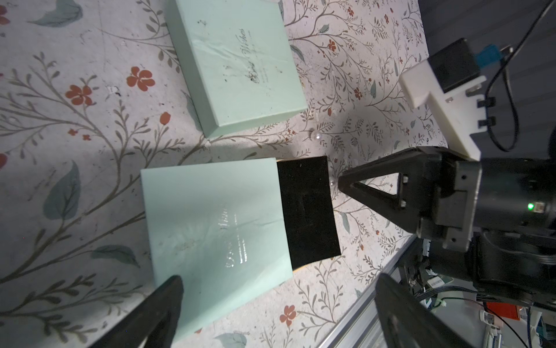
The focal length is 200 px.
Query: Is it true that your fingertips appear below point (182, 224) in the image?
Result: Yes.
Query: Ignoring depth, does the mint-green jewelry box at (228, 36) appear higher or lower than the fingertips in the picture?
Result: In the picture, the mint-green jewelry box at (228, 36) appears higher than the fingertips.
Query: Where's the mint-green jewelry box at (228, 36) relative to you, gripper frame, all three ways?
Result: You'd move 3.6 cm left, 10.8 cm up and 11.0 cm forward.
